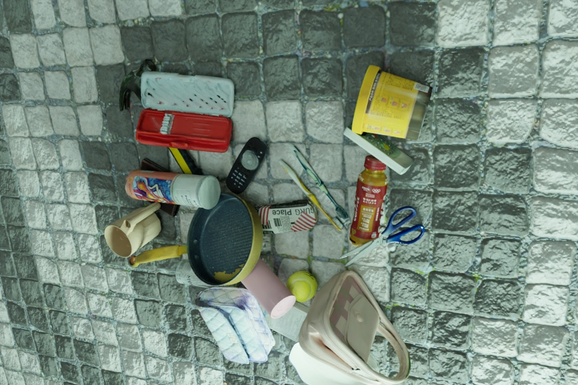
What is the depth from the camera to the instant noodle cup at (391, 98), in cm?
94.3
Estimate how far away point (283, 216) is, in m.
1.120
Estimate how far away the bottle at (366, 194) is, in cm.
104.3
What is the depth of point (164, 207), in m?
1.252
